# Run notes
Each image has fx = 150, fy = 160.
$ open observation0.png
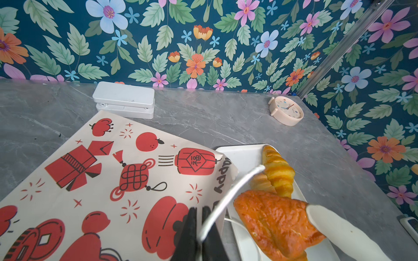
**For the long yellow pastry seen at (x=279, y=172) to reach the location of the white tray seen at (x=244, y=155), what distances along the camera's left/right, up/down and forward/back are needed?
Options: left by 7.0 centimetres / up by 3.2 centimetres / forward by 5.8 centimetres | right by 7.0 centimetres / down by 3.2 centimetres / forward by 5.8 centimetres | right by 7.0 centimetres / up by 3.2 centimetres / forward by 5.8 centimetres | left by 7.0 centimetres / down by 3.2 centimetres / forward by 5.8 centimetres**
left by 7.0 centimetres / up by 3.2 centimetres / forward by 5.8 centimetres

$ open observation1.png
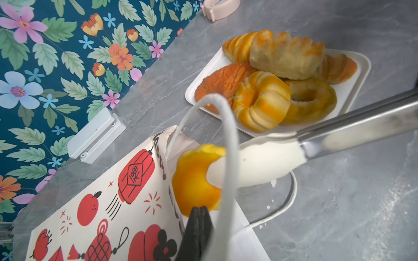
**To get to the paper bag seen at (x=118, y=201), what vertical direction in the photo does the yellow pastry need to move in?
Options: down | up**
down

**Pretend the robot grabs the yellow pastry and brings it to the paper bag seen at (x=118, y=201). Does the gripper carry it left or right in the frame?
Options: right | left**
left

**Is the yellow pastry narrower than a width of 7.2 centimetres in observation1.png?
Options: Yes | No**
No

